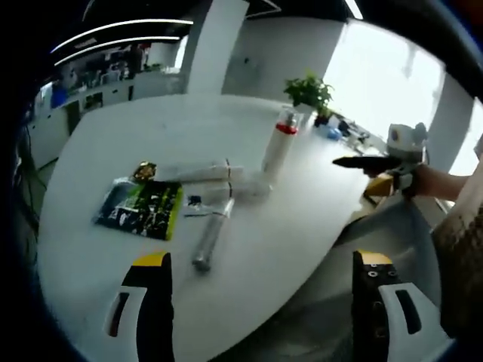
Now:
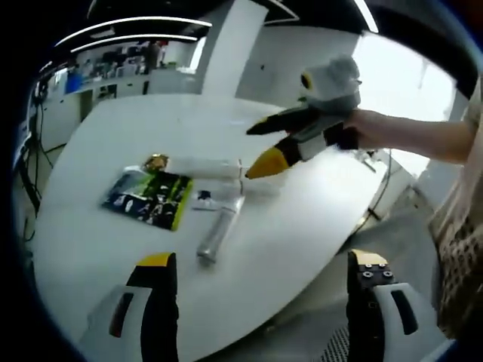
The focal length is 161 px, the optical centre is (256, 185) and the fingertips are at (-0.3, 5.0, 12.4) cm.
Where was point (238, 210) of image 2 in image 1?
[228, 213]
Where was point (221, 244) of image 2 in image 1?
[214, 250]
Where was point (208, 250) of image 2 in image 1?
[202, 257]
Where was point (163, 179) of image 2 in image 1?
[153, 189]
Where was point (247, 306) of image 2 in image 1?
[245, 309]
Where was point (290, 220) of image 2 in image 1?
[284, 218]
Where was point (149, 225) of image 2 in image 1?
[144, 237]
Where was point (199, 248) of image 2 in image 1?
[193, 256]
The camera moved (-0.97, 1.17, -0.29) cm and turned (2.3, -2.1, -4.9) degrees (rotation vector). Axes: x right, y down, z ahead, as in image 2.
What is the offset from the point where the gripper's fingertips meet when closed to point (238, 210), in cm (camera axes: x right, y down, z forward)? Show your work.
Match in image 1: (228, 213)
Lens distortion: small
With the camera's turn undone = (228, 213) rotated by (-2.3, 2.1, 4.9) degrees = (231, 217)
Disparity in x = 231 - 238 = -7 px, too small to triangulate
Estimated depth: about 23.4 cm
Right of the camera = (x - centre x) * depth / focal length = (238 - 256) * 23.4 / 161 = -2.6 cm
Down from the camera = (y - centre y) * depth / focal length = (210 - 185) * 23.4 / 161 = 3.6 cm
From the fingertips = (right, down, depth) - fingertips = (-2.6, 3.6, 23.4) - (-0.3, 5.0, 12.4) = (-2.3, -1.4, 11.0) cm
Between the fingers? no
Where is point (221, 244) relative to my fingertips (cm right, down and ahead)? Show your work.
Match in image 1: (214, 250)
Lens distortion: too large to triangulate
Estimated depth: about 18.3 cm
Right of the camera: about -4.3 cm
Down from the camera: about 7.2 cm
From the fingertips = (right, down, depth) - fingertips = (-4.3, 7.2, 18.3) - (-0.3, 5.0, 12.4) = (-4.0, 2.2, 5.9) cm
Between the fingers? no
